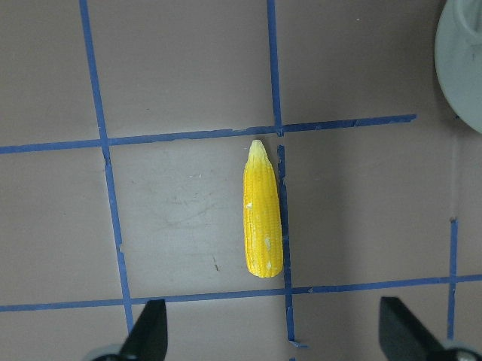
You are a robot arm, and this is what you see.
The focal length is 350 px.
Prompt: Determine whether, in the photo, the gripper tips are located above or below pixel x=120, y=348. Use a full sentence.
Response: In the photo, the gripper tips are above pixel x=120, y=348.

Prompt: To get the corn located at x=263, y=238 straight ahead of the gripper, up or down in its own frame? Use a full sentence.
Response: To aim directly at the corn located at x=263, y=238, the end effector must shift, in its own frame, down.

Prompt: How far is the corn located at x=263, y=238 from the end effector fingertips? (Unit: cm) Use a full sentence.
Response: Right now, the corn located at x=263, y=238 is 28.9 cm from the gripper tips.

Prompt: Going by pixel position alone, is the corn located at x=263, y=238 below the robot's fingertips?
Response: No.

